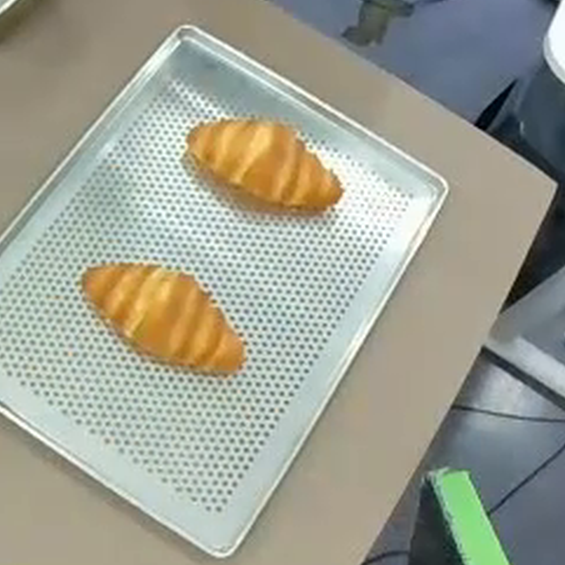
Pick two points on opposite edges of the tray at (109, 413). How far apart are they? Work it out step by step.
Real size: about 30.8 cm
Edge pixels: (48, 181), (341, 377)
Size in the image = sqrt((341 - 48)^2 + (377 - 181)^2) = 353 px
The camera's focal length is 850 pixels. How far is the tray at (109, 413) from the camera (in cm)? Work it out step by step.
Distance = focal length * real size / size in the image = 850 * 30.8 / 353 = 74.2 cm
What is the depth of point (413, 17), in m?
2.017
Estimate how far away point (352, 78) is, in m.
0.824
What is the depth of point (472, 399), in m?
1.618
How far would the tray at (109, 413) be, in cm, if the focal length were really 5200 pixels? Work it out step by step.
Distance = focal length * real size / size in the image = 5200 * 30.8 / 353 = 453.7 cm
